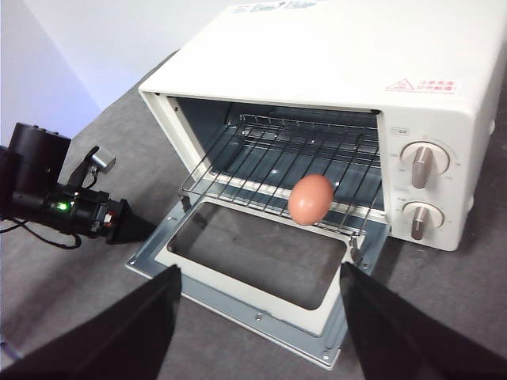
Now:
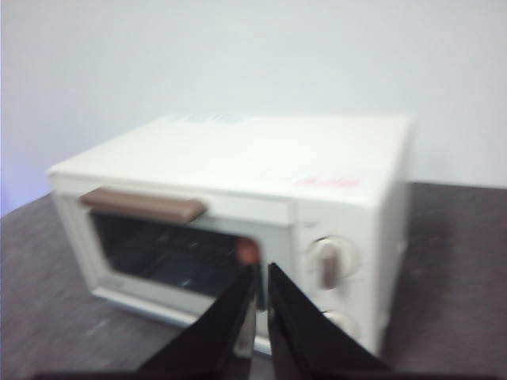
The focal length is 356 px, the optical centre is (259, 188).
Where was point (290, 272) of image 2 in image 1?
[379, 171]
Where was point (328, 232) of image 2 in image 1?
[422, 137]
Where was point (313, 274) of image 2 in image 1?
[405, 173]
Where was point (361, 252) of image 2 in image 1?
[456, 153]
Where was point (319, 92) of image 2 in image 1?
out of view
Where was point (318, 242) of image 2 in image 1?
[411, 145]
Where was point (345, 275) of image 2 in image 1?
[436, 174]
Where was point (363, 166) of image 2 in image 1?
[462, 60]
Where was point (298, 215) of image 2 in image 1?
[390, 122]
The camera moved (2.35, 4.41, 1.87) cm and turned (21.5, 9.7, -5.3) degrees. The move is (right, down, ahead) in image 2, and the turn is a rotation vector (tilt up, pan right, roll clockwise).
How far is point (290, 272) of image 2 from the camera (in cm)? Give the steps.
Match in image 1: (379, 171)
Lens distortion: small
Corrected for the turn = (379, 171) rotated by (-21.5, -9.7, 5.3) degrees = (314, 316)
Disparity in y = 316 - 272 = 44 px
Pixels from centre = 316 - 188 = 128 px
Depth = (focal length * move down - pixels from centre * move ahead) / disparity = (356 * 4.41 - 128 * 1.87) / 44 = (1569.96 - 239.36) / 44 = 1330.6 / 44 = 30.2 cm
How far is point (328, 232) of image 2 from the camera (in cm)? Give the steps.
Match in image 1: (422, 137)
Lens distortion: small
Corrected for the turn = (422, 137) rotated by (-21.5, -9.7, 5.3) degrees = (354, 284)
Disparity in y = 284 - 232 = 52 px
Pixels from centre = 284 - 188 = 96 px
Depth = (focal length * move down - pixels from centre * move ahead) / disparity = (356 * 4.41 - 96 * 1.87) / 52 = (1569.96 - 179.52) / 52 = 1390.44 / 52 = 26.7 cm
